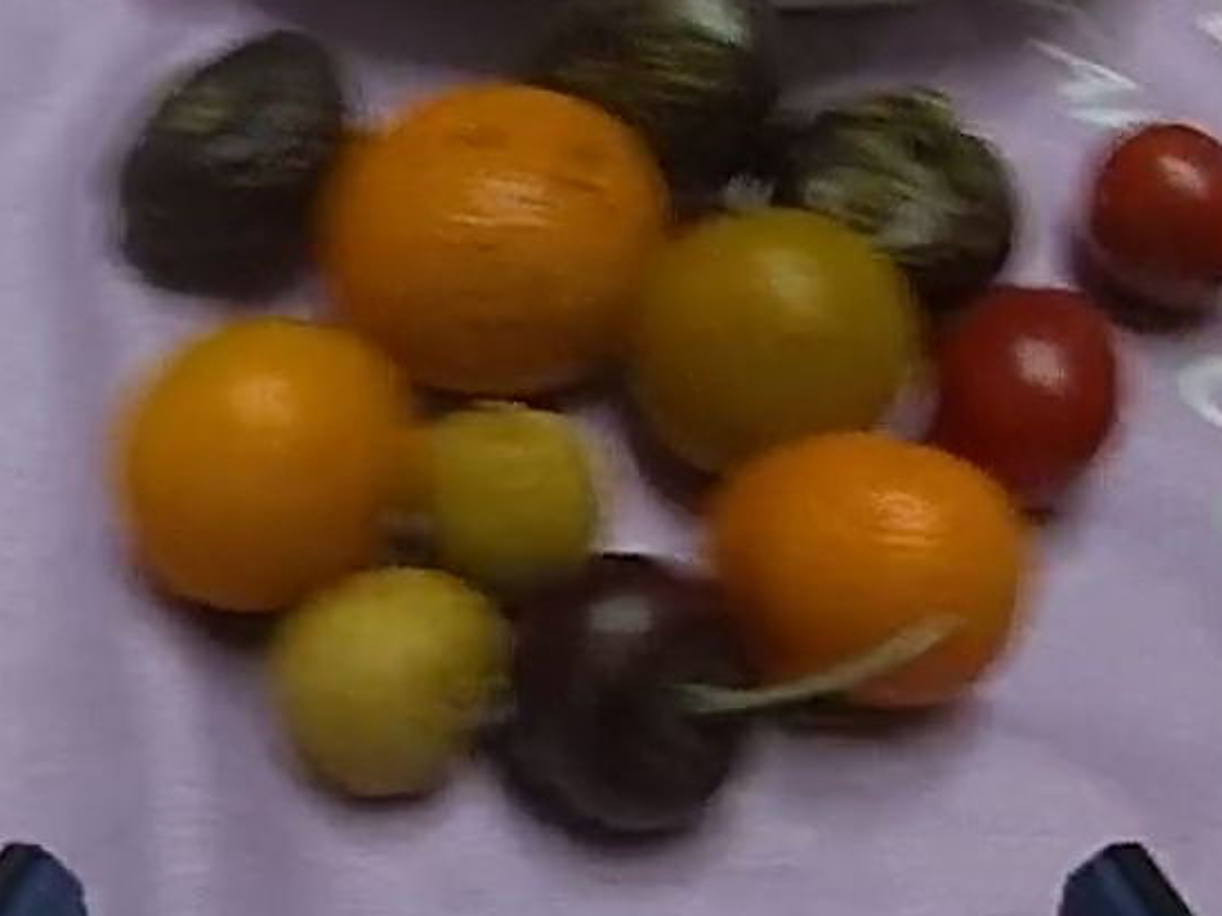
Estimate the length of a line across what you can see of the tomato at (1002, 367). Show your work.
Actual span ≈ 2.6 cm
Opposite edges: (946, 330), (1108, 438)
Span in pixels = √((1108 - 946)² + (438 - 330)²) = 195 px
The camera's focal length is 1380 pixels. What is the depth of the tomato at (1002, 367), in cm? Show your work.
Depth = focal length · actual span / span in pixels = 1380 · 2.6 / 195 = 18.4 cm
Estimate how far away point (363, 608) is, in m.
0.149
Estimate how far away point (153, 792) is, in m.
0.151
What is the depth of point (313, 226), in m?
0.187
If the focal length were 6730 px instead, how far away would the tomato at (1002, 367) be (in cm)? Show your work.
Depth = focal length · actual span / span in pixels = 6730 · 2.6 / 195 = 89.7 cm
